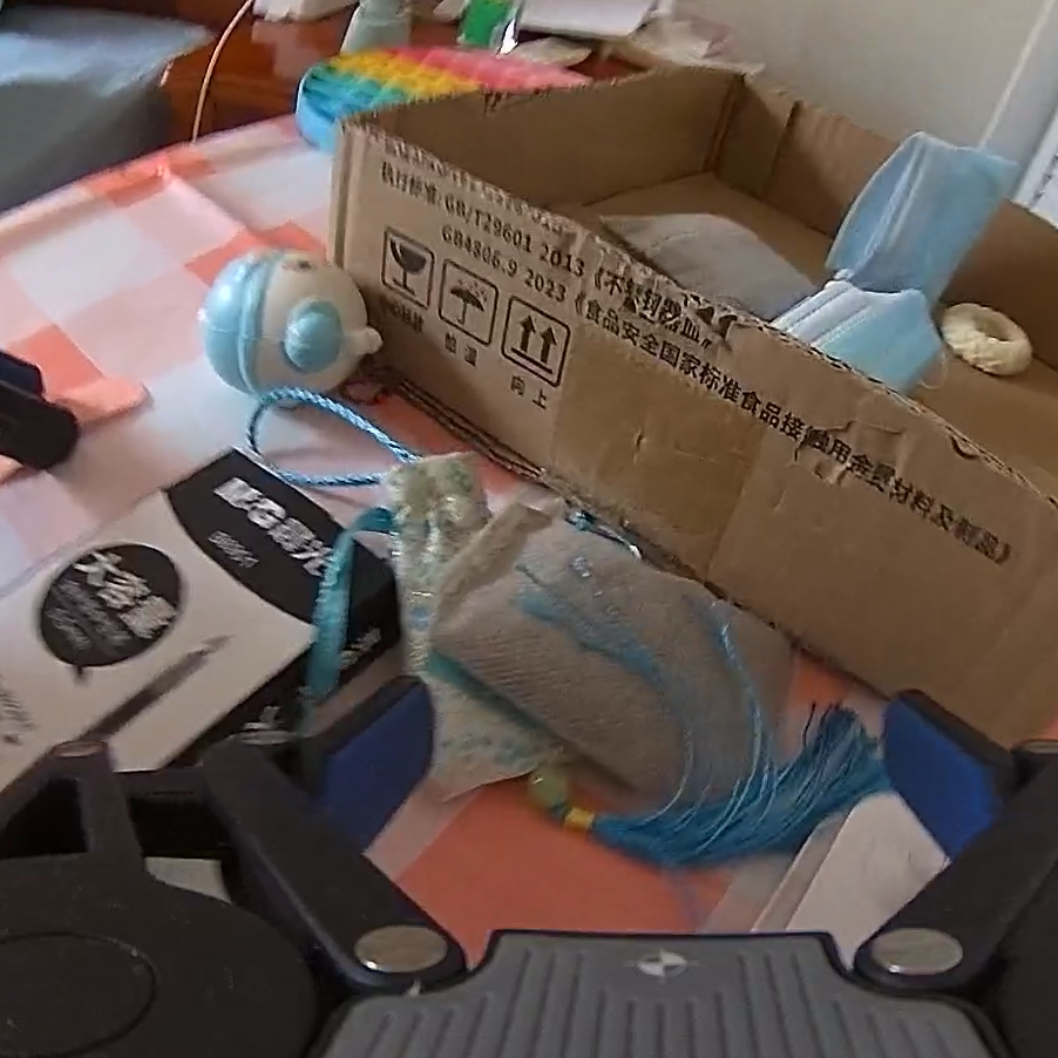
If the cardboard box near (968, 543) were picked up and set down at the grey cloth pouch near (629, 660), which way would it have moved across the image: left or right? Left.
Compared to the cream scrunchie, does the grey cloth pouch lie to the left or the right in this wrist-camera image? Left.
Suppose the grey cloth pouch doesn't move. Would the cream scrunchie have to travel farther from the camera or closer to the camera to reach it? Closer.
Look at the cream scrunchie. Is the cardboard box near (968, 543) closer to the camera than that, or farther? Closer.
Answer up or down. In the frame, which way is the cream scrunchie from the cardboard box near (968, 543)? Up.
